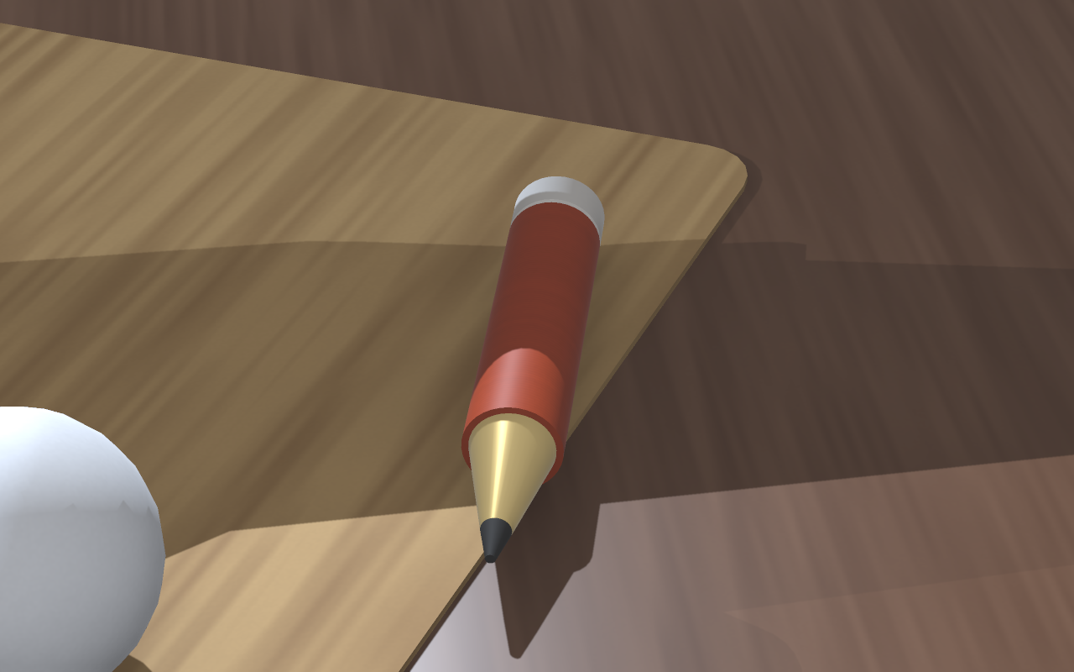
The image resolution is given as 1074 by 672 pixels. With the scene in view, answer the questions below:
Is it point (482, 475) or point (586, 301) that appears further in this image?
point (586, 301)

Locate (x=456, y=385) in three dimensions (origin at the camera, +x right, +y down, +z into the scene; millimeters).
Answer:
(-13, 8, 435)

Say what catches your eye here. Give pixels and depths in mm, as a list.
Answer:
- marker [531, 353]: 414 mm

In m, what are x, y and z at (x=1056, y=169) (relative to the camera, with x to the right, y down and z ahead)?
(0.096, -0.031, 0.483)

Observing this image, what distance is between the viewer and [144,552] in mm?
362

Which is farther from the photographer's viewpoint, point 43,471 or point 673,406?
point 673,406

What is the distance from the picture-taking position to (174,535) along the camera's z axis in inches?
16.01

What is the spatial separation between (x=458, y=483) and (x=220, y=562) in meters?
0.040

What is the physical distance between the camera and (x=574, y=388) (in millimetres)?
419

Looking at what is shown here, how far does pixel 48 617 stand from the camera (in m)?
0.351

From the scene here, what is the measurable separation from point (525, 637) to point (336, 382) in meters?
0.073

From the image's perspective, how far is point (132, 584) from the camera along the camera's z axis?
360 mm

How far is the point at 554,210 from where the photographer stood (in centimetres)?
44.9

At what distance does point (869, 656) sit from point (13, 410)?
0.126 m

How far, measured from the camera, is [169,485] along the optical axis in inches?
16.43

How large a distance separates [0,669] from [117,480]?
3.0 cm

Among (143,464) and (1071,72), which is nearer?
(143,464)

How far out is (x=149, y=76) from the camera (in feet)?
1.740
